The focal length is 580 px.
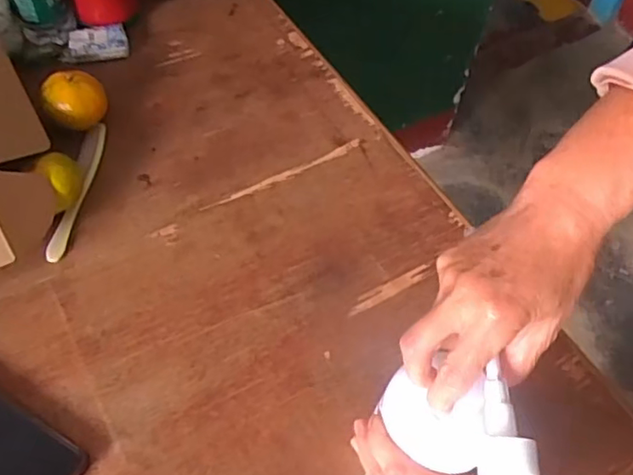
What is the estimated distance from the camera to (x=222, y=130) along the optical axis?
25.68 inches

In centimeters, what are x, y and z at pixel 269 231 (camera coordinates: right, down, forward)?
(-4.7, -0.6, 58.2)

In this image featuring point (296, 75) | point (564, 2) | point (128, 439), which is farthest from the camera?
point (564, 2)

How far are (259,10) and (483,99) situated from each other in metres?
1.076

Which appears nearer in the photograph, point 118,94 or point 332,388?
point 332,388

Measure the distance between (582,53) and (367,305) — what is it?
5.798 ft

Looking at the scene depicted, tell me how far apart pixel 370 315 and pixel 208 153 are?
0.253 metres

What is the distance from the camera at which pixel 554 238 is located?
31.2 cm

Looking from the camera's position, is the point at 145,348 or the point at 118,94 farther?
the point at 118,94

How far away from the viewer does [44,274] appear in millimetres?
541

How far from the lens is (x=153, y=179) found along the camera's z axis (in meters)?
0.610

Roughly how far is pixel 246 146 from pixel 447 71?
2.779 feet

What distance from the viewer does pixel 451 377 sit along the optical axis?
312 millimetres

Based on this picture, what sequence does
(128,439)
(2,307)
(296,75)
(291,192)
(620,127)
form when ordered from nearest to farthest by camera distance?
(620,127)
(128,439)
(2,307)
(291,192)
(296,75)

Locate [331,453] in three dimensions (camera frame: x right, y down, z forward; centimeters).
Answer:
(1.2, 17.3, 46.7)

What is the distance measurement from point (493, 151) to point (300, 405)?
1279 millimetres

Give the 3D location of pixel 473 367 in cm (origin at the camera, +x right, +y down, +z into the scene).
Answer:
(8.3, 6.9, 30.7)

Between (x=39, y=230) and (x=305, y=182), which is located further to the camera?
(x=305, y=182)

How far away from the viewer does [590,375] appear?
0.512 meters

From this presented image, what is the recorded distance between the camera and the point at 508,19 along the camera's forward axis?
1.913 m

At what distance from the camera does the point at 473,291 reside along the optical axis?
0.303 m

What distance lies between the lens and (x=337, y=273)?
21.90 inches

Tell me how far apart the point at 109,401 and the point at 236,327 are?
121 millimetres
